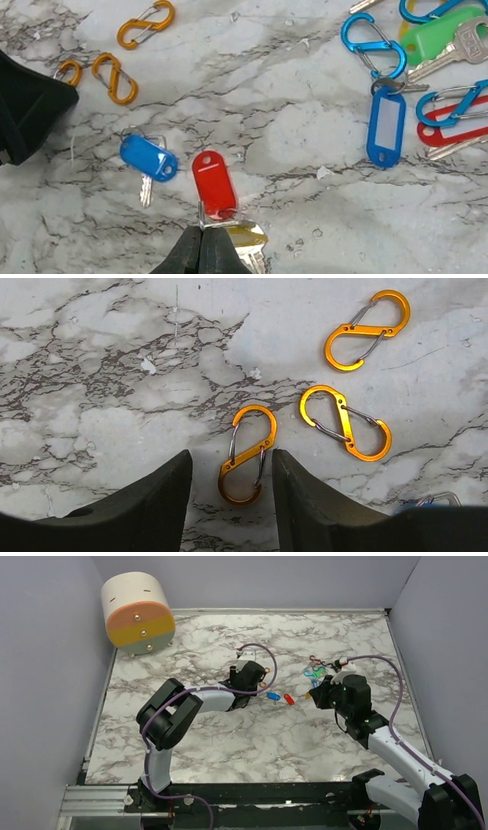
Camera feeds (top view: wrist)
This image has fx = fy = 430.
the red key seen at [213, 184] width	0.9 inches
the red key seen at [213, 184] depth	10.9 inches
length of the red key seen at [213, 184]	1.9 inches
